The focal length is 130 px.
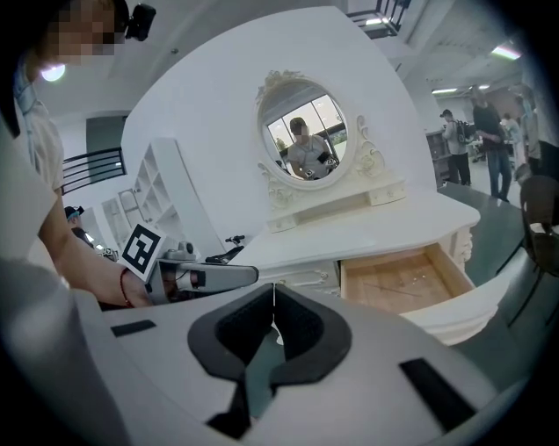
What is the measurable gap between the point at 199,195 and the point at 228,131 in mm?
640

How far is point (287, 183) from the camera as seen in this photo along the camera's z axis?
2.410 feet

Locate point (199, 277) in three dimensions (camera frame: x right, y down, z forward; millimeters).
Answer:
(-99, 68, 142)

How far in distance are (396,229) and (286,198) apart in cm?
57.5

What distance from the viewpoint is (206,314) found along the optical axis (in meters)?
0.06

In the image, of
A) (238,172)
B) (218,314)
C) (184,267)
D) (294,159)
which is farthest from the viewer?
(238,172)

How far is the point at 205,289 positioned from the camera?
0.14 meters

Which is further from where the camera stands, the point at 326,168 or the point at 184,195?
the point at 184,195

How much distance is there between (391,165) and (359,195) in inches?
8.80

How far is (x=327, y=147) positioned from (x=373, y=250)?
568mm

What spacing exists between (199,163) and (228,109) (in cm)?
50.3

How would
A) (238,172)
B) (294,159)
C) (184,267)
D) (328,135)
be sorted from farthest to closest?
(238,172), (294,159), (328,135), (184,267)

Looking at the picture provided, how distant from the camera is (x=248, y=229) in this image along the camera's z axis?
1006 mm

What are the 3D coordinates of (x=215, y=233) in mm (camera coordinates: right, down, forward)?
(-615, 99, 1204)

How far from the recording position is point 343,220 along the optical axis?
21.48 inches

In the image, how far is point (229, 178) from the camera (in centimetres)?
90.7

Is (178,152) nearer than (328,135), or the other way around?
(328,135)

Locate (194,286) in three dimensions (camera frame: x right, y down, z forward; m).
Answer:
(-0.105, 0.080, 0.140)

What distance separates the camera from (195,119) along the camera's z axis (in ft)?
2.67

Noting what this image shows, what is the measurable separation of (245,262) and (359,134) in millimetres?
802

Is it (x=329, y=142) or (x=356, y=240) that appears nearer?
(x=356, y=240)

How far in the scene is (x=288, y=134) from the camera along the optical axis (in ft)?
2.19

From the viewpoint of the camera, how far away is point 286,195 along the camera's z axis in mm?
771
